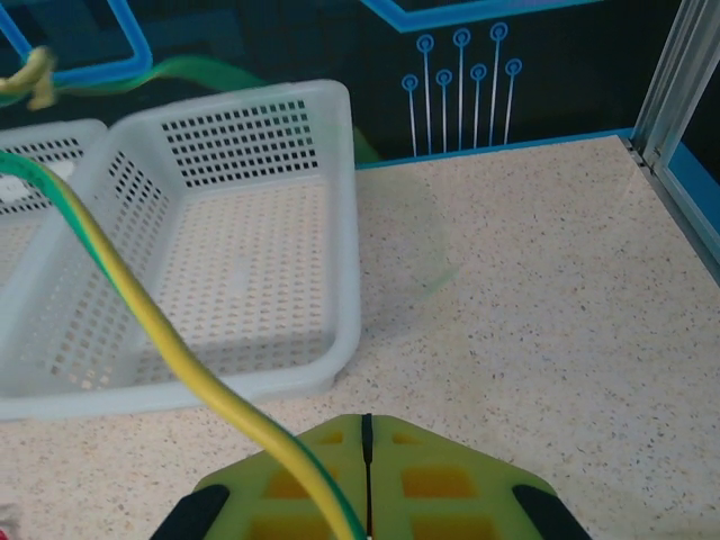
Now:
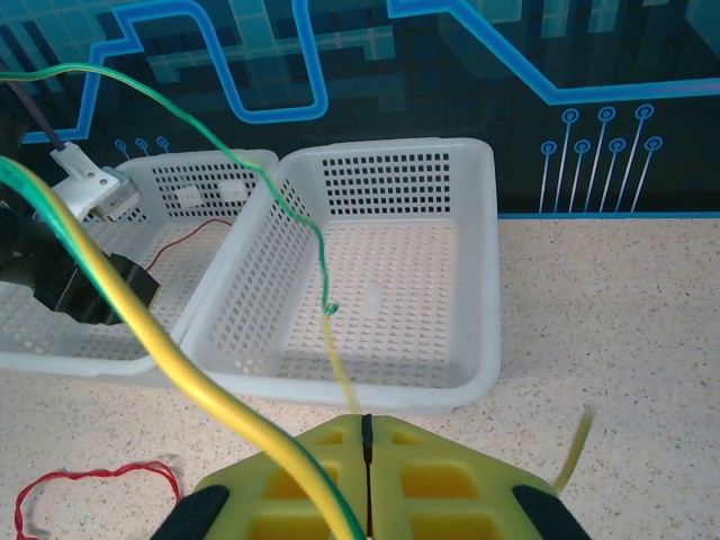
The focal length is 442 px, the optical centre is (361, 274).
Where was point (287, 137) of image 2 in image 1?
[113, 101]
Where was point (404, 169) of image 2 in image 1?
[258, 124]
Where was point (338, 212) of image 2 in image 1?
[194, 183]
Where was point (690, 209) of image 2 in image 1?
[559, 134]
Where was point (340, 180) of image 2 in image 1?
[188, 146]
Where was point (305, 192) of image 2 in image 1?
[149, 165]
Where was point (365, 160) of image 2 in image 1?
[211, 118]
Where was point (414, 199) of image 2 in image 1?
[276, 158]
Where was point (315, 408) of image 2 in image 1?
[181, 412]
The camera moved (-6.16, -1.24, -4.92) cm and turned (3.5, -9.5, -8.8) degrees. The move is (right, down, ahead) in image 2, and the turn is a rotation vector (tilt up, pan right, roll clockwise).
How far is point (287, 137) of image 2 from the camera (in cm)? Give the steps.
In image 1: (113, 101)
Lens distortion: small
Corrected for the turn = (113, 101) rotated by (-3.5, 9.5, 8.8) degrees = (230, 115)
Shift in x = 230 - 287 = -57 px
Pixels from centre = 230 - 361 = -131 px
Depth = (focal length × move right - pixels from centre × move ahead) / shift = (442 × (-6.16) - (-131) × (-4.92)) / (-57) = (-2722.72 - 644.52) / (-57) = -3367.24 / (-57) = 59.1 cm
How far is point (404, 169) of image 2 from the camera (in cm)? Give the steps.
In image 1: (258, 124)
Lens distortion: small
Corrected for the turn = (258, 124) rotated by (-3.5, 9.5, 8.8) degrees = (355, 148)
Shift in x = 355 - 404 = -49 px
Pixels from centre = 355 - 361 = -6 px
Depth = (focal length × move right - pixels from centre × move ahead) / shift = (442 × (-6.16) - (-6) × (-4.92)) / (-49) = (-2722.72 - 29.52) / (-49) = -2752.24 / (-49) = 56.2 cm
